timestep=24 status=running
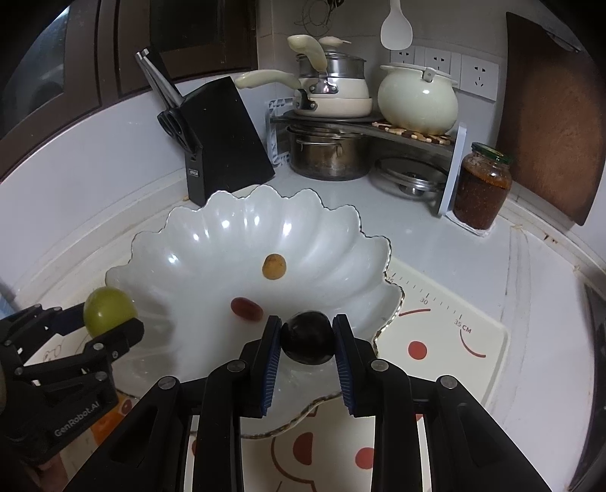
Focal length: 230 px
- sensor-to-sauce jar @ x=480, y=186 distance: 29cm
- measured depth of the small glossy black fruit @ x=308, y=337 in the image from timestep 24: 11cm
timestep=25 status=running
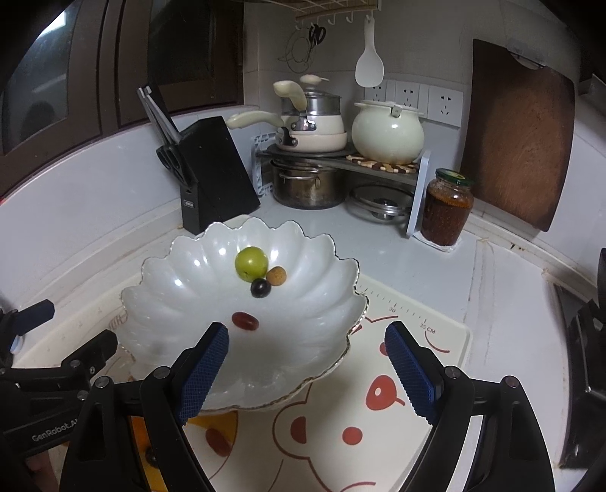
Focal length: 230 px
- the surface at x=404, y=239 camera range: 45cm
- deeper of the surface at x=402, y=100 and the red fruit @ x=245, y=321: the surface at x=402, y=100
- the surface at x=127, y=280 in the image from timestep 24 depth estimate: 20cm
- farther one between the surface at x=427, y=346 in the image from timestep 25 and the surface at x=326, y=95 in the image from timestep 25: the surface at x=326, y=95 in the image from timestep 25
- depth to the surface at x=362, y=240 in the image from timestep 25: 45cm
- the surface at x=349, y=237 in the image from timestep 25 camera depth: 45cm
